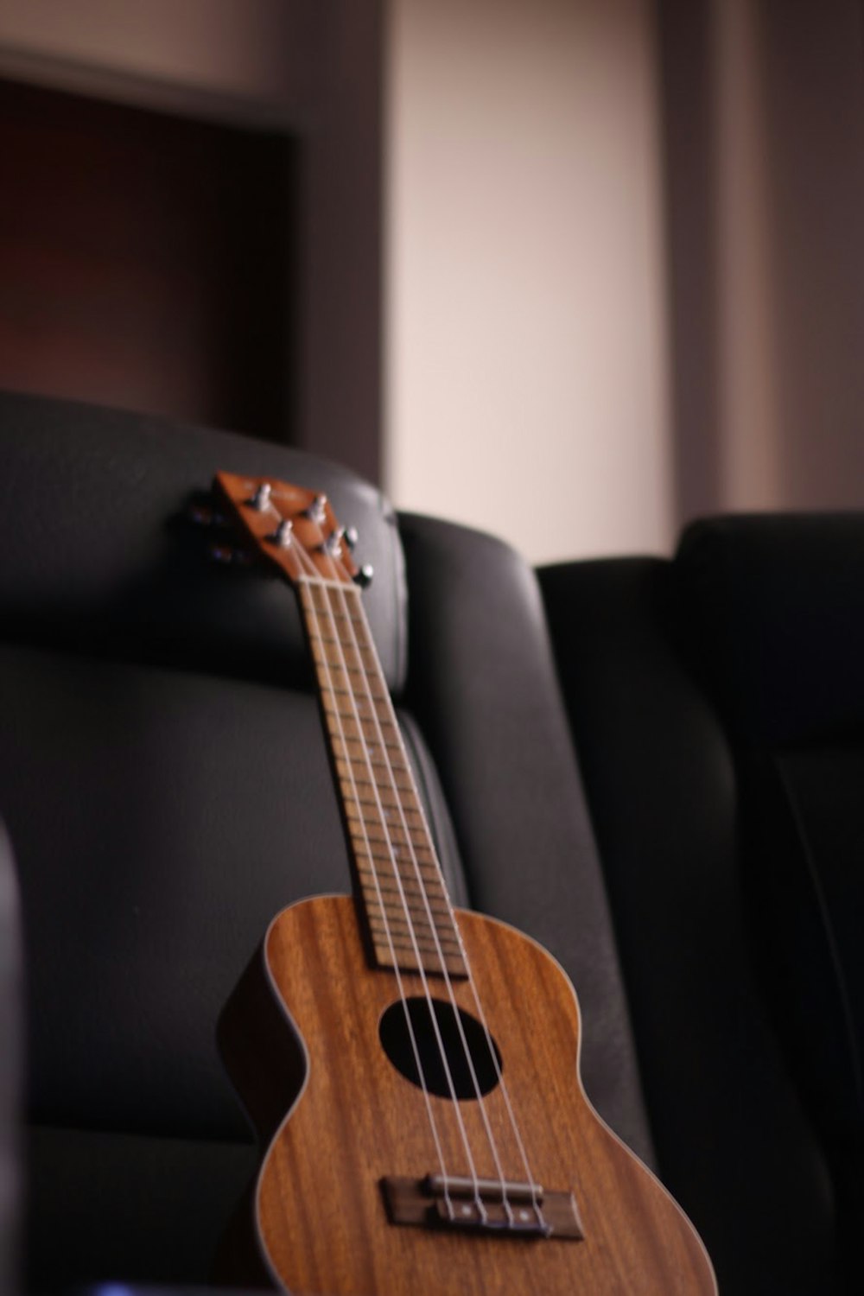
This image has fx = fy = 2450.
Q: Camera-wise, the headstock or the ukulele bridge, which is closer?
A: The ukulele bridge
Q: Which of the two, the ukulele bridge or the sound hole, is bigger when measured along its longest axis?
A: The ukulele bridge
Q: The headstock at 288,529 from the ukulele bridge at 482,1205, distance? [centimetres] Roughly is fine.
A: 46 cm
